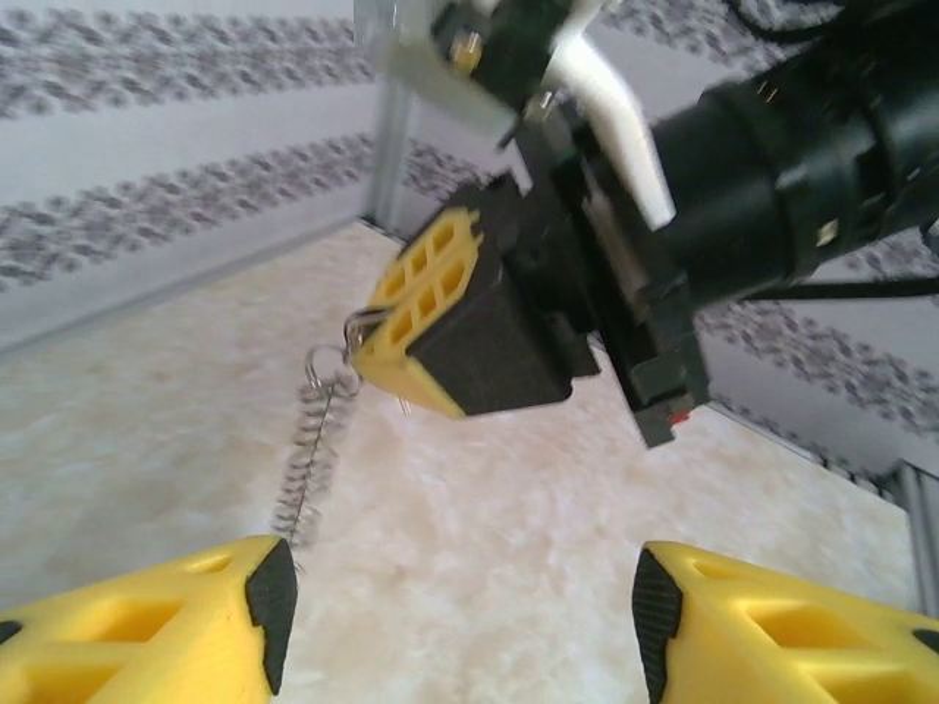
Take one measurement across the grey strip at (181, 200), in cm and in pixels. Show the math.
Actual span ≈ 6.6 cm
Endpoints: (175, 173), (190, 236)
Span in the image = sqrt((190 - 175)^2 + (236 - 173)^2) = 65 px
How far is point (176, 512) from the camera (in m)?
0.385
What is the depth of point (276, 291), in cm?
61.2
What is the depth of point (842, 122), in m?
0.136
